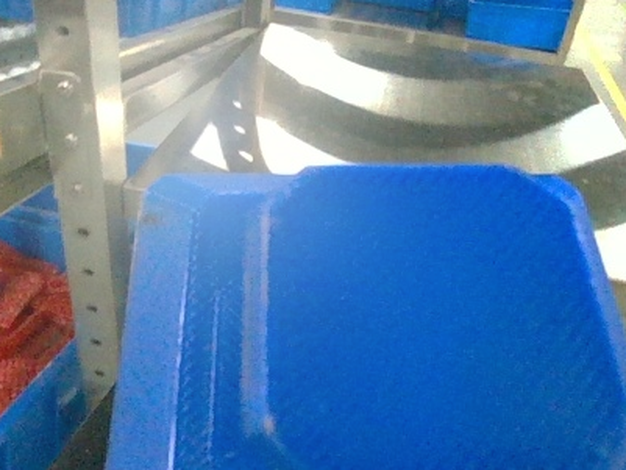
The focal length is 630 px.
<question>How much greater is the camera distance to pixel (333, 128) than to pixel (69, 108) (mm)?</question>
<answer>256 millimeters</answer>
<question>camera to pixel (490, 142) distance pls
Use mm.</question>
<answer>792 millimeters</answer>
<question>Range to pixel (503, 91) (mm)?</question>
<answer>956 millimeters</answer>
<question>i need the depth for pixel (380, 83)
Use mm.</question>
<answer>934 millimeters</answer>
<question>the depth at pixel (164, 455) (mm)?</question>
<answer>69 millimeters</answer>
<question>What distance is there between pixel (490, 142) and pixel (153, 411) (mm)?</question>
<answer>770 millimeters</answer>
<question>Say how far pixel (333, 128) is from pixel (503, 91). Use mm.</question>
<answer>325 millimeters</answer>
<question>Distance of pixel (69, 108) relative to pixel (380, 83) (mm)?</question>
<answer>524 millimeters</answer>
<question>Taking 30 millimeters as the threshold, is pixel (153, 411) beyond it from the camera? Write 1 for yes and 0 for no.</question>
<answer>1</answer>
